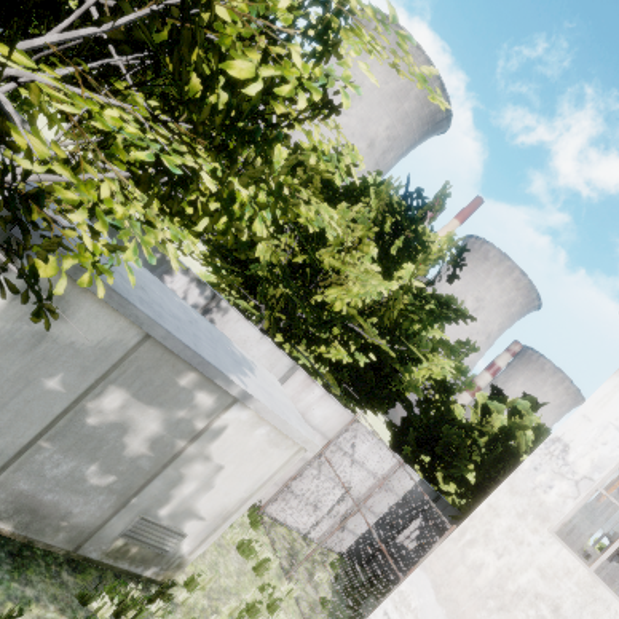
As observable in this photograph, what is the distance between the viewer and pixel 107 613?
7262mm

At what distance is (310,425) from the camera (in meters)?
13.9

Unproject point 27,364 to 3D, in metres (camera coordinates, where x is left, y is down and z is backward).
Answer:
(3.23, 0.63, -6.24)

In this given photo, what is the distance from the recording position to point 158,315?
6.88m

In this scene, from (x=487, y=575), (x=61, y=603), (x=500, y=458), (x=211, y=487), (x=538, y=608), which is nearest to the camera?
(x=61, y=603)

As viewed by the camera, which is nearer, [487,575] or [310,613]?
[487,575]

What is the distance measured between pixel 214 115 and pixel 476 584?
10.0 metres

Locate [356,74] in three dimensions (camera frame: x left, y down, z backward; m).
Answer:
(-7.52, -36.33, -78.15)

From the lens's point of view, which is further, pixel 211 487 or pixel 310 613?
pixel 310 613

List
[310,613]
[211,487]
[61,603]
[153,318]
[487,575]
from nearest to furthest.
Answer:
[153,318]
[61,603]
[211,487]
[487,575]
[310,613]

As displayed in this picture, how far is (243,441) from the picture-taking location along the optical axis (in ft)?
26.5

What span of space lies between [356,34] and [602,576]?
18.7m

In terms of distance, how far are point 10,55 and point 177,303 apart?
18.8 ft

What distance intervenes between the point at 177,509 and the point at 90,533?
3.99ft

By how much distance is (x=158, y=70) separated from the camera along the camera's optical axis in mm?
5824

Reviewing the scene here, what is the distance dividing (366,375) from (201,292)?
6.53 metres

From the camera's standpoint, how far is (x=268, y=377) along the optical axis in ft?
32.4

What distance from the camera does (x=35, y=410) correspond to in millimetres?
6534

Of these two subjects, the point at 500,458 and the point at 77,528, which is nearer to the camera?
the point at 77,528

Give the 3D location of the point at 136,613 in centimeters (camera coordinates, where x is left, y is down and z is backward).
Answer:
(245, 437, -762)

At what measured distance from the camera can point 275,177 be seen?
465 centimetres

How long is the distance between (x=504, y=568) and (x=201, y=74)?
10148 millimetres

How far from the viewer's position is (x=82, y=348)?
21.0 ft
